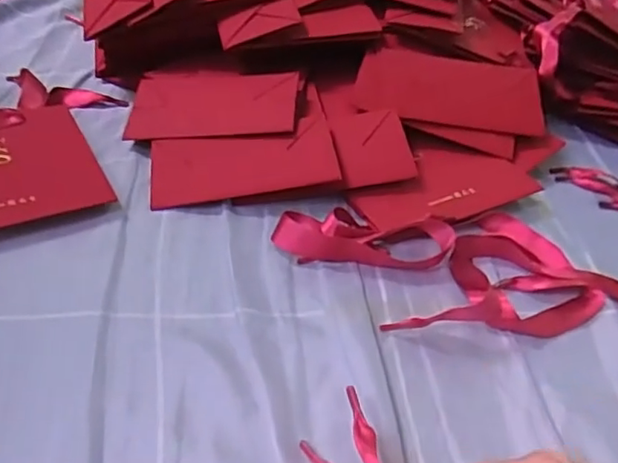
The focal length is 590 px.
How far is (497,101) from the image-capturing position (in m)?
0.509

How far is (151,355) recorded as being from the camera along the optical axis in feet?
1.054

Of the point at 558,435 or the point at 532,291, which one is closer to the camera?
the point at 558,435

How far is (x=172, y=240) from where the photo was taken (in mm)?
398

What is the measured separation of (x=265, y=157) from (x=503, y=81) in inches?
8.93

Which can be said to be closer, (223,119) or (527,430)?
(527,430)

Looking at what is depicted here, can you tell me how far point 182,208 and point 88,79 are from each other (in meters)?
0.228

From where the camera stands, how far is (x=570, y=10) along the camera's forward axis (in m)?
0.544

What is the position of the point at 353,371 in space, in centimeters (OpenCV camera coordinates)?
(2.4, 7.7, 32.6)

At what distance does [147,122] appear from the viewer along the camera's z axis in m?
0.468

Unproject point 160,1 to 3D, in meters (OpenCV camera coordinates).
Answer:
(-0.130, -0.201, 0.505)

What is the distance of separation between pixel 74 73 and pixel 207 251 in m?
0.296

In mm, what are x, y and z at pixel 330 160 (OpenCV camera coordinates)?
(15, -52, 436)

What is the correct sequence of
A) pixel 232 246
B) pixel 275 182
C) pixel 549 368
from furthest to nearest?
pixel 275 182, pixel 232 246, pixel 549 368

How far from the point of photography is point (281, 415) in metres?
0.301

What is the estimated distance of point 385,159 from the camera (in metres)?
0.454

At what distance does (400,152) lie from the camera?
1.497ft

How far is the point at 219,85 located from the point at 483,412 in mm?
315

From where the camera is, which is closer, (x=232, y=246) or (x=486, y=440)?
(x=486, y=440)

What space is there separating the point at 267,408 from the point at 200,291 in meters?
0.093

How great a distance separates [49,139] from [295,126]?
0.624ft

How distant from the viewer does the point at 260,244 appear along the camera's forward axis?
0.402 meters

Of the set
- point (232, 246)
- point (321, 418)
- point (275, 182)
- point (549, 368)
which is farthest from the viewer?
point (275, 182)
